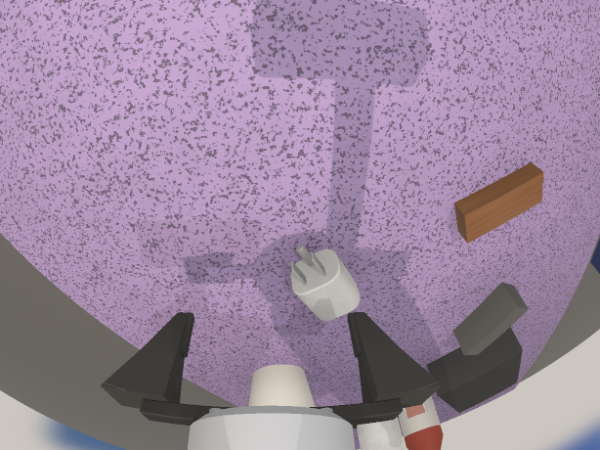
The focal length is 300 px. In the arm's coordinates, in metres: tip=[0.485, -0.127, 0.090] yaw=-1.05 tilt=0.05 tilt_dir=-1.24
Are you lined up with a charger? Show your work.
Charger: pixel (323, 285)
Spot straight below the gripper: (265, 233)
Offset right in the image ≈ 0.031 m
Offset up in the image ≈ -0.016 m
Image right, in the arm's axes = (cos(yaw), sin(yaw)) = (cos(-1.05), sin(-1.05)) = (0.498, -0.867)
Image up, in the arm's axes = (-sin(yaw), cos(yaw)) = (0.867, 0.498)
Move = offset right · image right + offset up · image up = 0.031 · (0.498, -0.867) + (-0.016) · (0.867, 0.498) = (0.002, -0.035) m
Goal = tip + move = (0.485, -0.127) + (0.002, -0.035) = (0.487, -0.162) m
Length of the move = √(0.002² + (-0.035)²) = 0.035 m
Lined up (within 0.02 m)? 0.035 ≥ 0.02, so no
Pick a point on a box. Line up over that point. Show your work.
Box: pixel (478, 372)
Spot straight below the gripper: (265, 233)
Offset right in the image ≈ 0.241 m
Offset up in the image ≈ -0.184 m
Image right, in the arm's axes = (cos(yaw), sin(yaw)) = (cos(-1.05), sin(-1.05)) = (0.498, -0.867)
Image up, in the arm's axes = (-sin(yaw), cos(yaw)) = (0.867, 0.498)
Move = offset right · image right + offset up · image up = 0.241 · (0.498, -0.867) + (-0.184) · (0.867, 0.498) = (-0.040, -0.301) m
Goal = tip + move = (0.485, -0.127) + (-0.040, -0.301) = (0.445, -0.428) m
Length of the move = √((-0.040)² + (-0.301)²) = 0.304 m
Lined up before moving (within 0.02 m)? 0.304 ≥ 0.02, so no
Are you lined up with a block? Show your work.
Block: pixel (499, 202)
Spot straight below the gripper: (265, 233)
Offset right in the image ≈ 0.147 m
Offset up in the image ≈ 0.030 m
Image right, in the arm's axes = (cos(yaw), sin(yaw)) = (cos(-1.05), sin(-1.05)) = (0.498, -0.867)
Image up, in the arm's axes = (-sin(yaw), cos(yaw)) = (0.867, 0.498)
Move = offset right · image right + offset up · image up = 0.147 · (0.498, -0.867) + 0.030 · (0.867, 0.498) = (0.099, -0.113) m
Goal = tip + move = (0.485, -0.127) + (0.099, -0.113) = (0.584, -0.240) m
Length of the move = √(0.099² + (-0.113)²) = 0.150 m
Lined up (within 0.02 m)? 0.150 ≥ 0.02, so no
